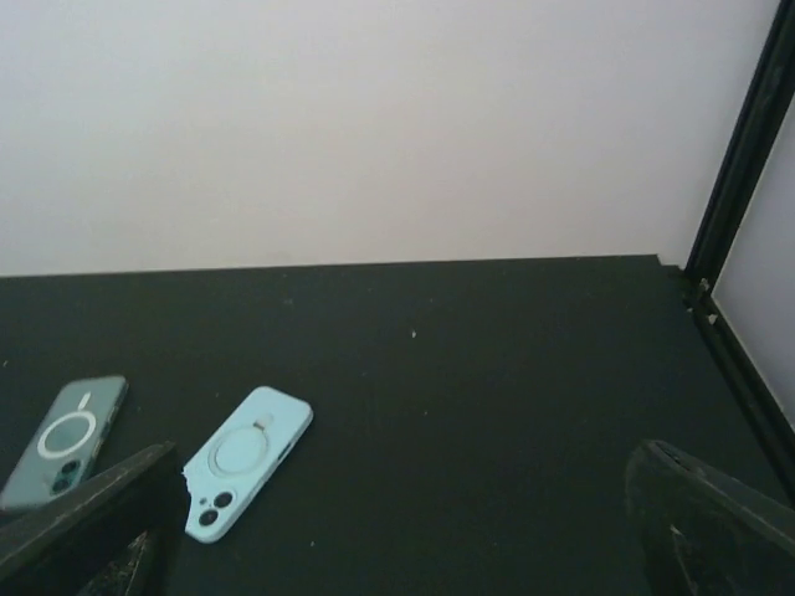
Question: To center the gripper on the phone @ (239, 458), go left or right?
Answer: left

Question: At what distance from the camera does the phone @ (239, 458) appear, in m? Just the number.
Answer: 0.449

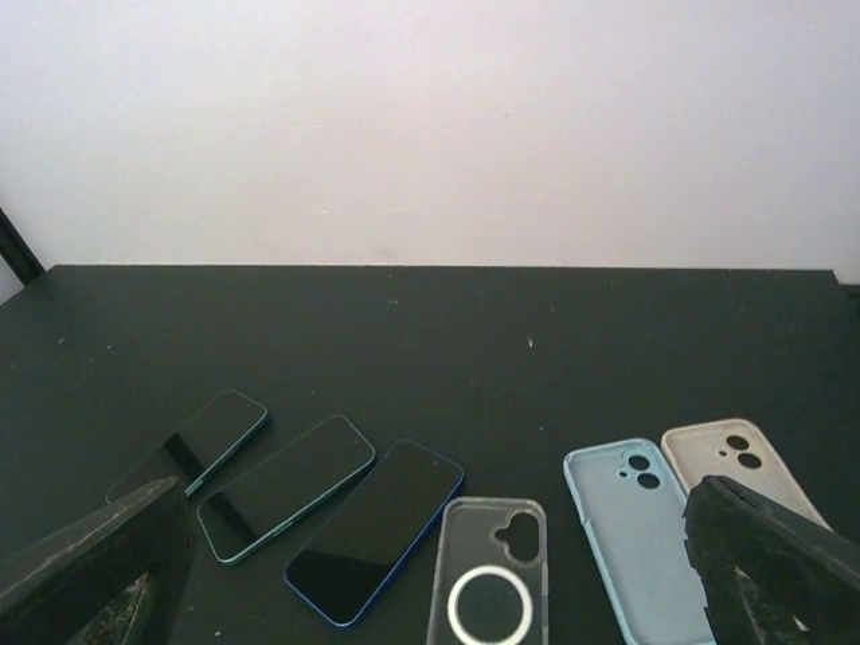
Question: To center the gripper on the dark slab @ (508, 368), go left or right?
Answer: right

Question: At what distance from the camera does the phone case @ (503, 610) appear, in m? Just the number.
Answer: 0.344

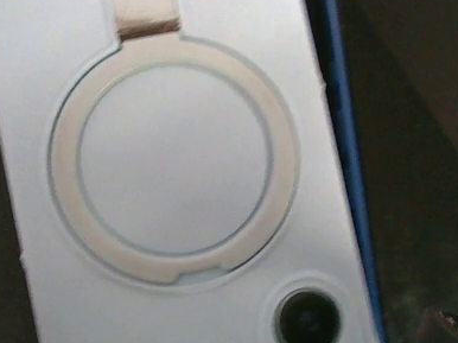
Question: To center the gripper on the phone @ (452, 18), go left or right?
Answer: right

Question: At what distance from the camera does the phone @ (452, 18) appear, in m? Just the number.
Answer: 0.120

